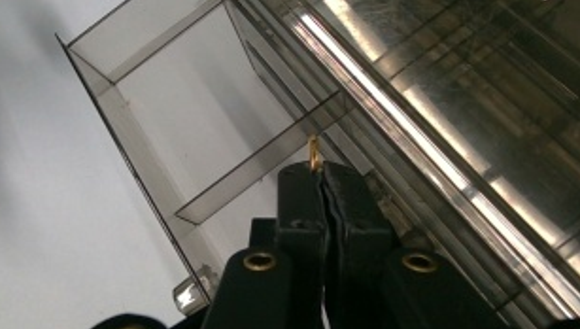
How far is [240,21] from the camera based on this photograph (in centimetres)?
18.0

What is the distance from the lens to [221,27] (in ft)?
0.838

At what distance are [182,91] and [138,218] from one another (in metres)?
0.079

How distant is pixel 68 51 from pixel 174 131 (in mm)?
102

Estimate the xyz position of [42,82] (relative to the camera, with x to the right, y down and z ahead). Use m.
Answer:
(-0.167, -0.056, 0.269)

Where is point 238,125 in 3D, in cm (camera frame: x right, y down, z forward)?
(-2.9, -2.2, 23.0)

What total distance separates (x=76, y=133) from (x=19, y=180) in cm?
4.5

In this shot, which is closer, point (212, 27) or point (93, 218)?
point (93, 218)

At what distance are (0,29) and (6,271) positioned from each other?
0.182 metres

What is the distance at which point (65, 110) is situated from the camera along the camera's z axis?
0.847 feet

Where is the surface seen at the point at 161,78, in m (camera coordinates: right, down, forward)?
(-0.080, -0.053, 0.251)

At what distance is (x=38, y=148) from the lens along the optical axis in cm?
25.2

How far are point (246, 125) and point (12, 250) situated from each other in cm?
15.5

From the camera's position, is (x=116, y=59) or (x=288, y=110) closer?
(x=116, y=59)

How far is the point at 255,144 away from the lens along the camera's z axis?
8.83 inches

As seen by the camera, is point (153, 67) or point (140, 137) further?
point (153, 67)

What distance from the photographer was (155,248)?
21.6 centimetres

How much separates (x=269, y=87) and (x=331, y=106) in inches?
4.06

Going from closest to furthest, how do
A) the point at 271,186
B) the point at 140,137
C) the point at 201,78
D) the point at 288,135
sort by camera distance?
1. the point at 288,135
2. the point at 140,137
3. the point at 271,186
4. the point at 201,78

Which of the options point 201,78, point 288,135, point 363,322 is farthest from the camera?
point 201,78

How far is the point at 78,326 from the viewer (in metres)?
0.210

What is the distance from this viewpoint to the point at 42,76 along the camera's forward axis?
271 millimetres

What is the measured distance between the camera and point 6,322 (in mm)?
218
